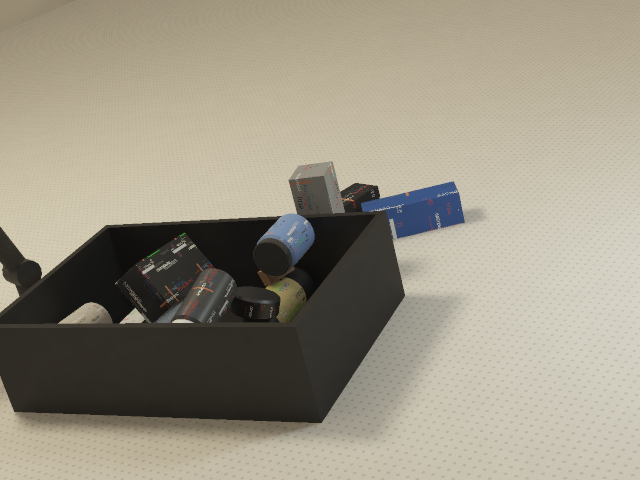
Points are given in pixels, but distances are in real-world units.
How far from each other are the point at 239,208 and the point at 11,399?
2.743ft

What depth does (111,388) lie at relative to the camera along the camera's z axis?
1.90 m

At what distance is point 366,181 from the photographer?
8.706 ft

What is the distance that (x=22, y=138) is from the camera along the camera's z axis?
372.2cm

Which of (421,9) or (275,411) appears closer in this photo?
(275,411)

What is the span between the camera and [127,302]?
2.31 m

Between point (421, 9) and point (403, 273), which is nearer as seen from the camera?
point (403, 273)

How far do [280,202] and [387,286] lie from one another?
0.70 meters

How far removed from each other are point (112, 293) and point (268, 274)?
0.42 metres

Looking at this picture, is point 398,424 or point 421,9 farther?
point 421,9

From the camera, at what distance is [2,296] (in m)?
2.53

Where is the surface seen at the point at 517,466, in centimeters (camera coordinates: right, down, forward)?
(26.5, 30.4, 154.9)

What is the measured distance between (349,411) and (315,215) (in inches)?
17.07

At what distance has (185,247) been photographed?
2.04 m

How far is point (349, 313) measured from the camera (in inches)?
73.45

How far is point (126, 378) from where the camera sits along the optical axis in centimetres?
187.8

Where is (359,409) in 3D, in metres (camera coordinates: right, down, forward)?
(0.061, 0.260, 1.770)
